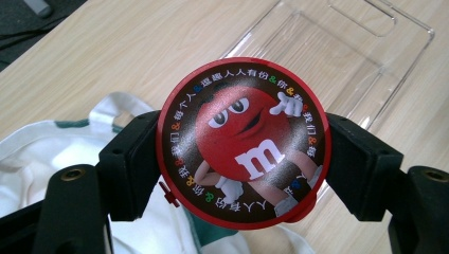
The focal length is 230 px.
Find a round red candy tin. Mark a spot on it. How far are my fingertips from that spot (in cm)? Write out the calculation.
Where the fingertips would meet: at (245, 140), depth ≈ 11.2 cm
Round red candy tin: at (244, 134), depth ≈ 7.5 cm
Ahead = object depth - fingertip depth = 7.5 - 11.2 = -3.7 cm
Right of the fingertips ≈ -0.4 cm
Down from the fingertips ≈ -0.4 cm
Straight-line distance = √(ahead² + right² + down²) = √((-3.7)² + (-0.4)² + (-0.4)²) = 3.7 cm
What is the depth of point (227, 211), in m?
0.072
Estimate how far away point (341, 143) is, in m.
0.080
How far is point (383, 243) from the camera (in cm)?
26.1
